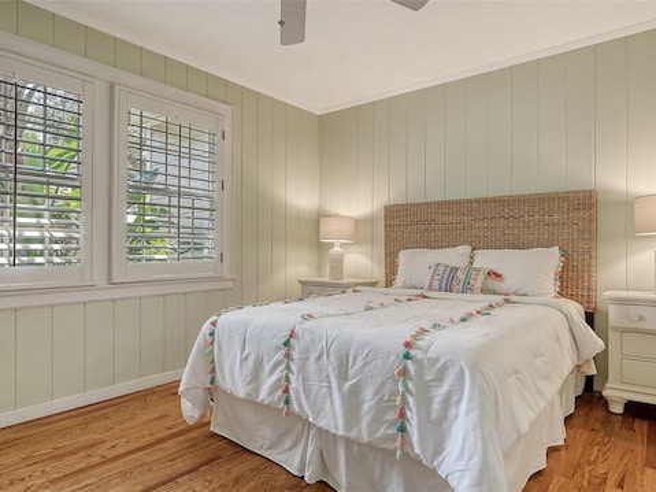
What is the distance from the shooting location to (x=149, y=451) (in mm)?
2181

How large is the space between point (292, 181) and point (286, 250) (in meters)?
0.72

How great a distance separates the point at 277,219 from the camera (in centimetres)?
427

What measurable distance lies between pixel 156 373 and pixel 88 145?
68.3 inches

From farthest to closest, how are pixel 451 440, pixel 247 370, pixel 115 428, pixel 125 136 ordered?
1. pixel 125 136
2. pixel 115 428
3. pixel 247 370
4. pixel 451 440

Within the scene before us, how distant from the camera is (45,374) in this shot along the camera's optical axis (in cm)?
267

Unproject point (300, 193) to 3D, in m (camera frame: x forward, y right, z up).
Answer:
(4.54, -0.29, 0.55)

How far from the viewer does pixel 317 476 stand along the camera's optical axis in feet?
6.09

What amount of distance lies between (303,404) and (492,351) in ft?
2.67

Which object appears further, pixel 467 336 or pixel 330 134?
pixel 330 134

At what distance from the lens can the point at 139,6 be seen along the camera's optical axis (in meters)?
2.71

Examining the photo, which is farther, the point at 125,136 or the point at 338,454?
the point at 125,136

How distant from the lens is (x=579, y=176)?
10.4 ft

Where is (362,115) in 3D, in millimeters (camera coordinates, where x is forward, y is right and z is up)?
(4402, 353, 1342)

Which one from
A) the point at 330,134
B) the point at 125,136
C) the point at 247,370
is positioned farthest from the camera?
the point at 330,134

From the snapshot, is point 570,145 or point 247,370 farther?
point 570,145

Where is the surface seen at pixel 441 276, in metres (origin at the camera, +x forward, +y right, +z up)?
(3.20, 0.85, -0.23)

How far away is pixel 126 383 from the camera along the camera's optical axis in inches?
122

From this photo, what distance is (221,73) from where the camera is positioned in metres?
3.70

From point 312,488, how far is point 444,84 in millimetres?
3385

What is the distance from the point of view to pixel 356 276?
4468 millimetres

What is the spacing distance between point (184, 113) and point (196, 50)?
1.60 ft

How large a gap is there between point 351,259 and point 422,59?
2.02 metres
